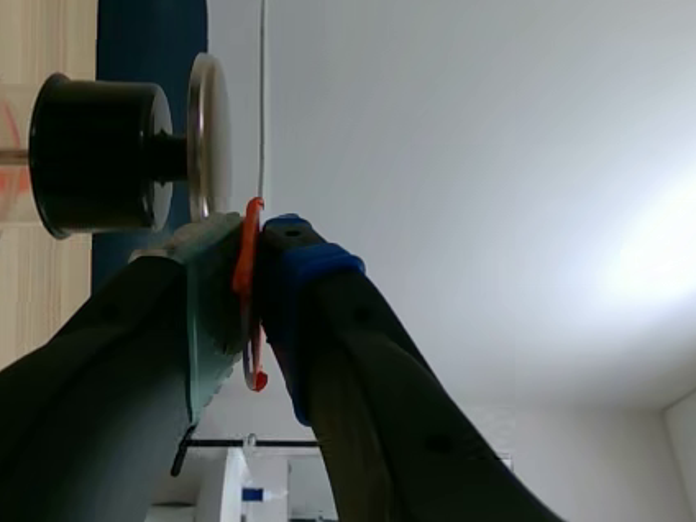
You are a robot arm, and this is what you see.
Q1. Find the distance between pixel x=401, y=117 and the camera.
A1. 1314 mm

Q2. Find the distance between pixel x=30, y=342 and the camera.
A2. 438 mm

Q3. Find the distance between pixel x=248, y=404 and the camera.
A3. 2587 mm

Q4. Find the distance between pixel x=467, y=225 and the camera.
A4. 1633 mm

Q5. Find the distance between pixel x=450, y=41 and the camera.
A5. 1156 mm

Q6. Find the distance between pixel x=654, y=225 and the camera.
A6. 1633 mm

